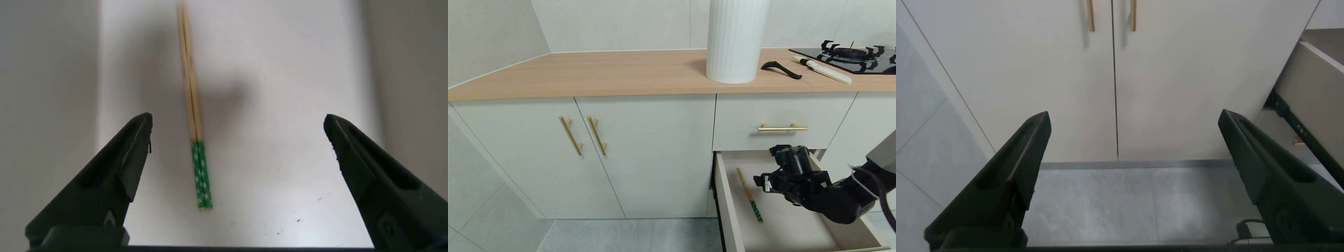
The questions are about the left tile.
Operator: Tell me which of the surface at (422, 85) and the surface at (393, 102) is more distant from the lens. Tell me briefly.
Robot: The more distant is the surface at (393, 102).
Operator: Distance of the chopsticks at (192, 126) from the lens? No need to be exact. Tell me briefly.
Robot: It's roughly 263 mm from the lens.
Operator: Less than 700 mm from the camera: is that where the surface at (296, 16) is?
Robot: Yes.
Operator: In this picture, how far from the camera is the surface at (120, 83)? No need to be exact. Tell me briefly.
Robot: The surface at (120, 83) sits about 251 mm away.
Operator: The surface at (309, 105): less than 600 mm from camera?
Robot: Yes.
